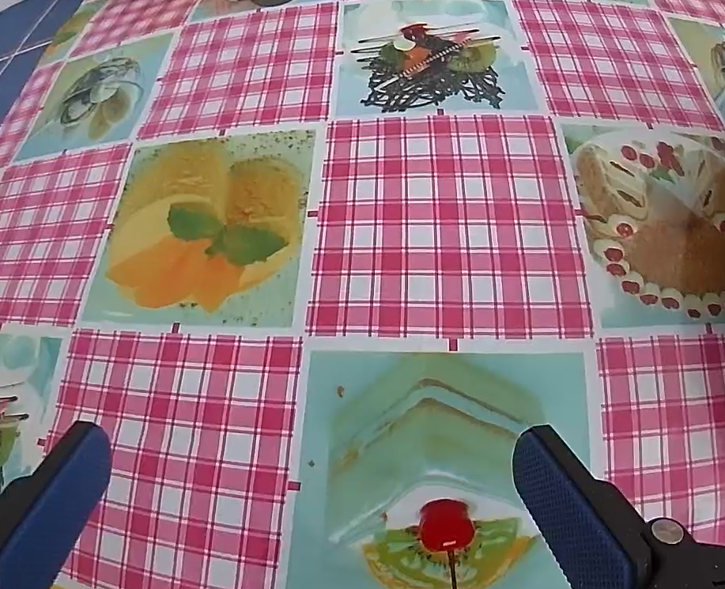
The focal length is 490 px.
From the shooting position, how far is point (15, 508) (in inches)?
2.47

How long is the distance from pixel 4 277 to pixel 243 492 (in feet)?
0.665

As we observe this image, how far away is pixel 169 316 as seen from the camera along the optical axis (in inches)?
8.42

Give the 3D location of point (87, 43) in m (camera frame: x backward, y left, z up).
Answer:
(-0.339, 0.240, 0.226)

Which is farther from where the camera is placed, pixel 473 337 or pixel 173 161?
pixel 173 161

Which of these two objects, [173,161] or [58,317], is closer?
[58,317]

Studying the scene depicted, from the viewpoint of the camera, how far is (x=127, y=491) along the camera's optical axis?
0.585ft

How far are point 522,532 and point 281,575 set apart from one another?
9.1 centimetres

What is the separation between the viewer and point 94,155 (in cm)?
26.8

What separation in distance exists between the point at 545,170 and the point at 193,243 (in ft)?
0.589

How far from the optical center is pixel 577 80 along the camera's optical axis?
250 millimetres

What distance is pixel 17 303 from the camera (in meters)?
0.228

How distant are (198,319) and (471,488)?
0.138 metres

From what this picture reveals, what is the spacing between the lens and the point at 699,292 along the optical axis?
7.40 inches

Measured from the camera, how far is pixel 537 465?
98mm

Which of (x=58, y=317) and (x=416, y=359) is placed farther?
(x=58, y=317)

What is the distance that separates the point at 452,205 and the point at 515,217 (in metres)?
0.030

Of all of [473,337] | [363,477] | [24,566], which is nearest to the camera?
[24,566]

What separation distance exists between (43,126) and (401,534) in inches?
14.30

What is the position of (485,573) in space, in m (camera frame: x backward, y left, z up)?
(-0.153, -0.047, -0.101)

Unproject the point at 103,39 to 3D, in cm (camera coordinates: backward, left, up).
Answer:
(-33.6, 22.0, 22.3)

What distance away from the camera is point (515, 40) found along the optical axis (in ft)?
0.879

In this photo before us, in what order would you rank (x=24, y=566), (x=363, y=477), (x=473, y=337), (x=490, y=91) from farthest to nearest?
(x=490, y=91), (x=473, y=337), (x=363, y=477), (x=24, y=566)
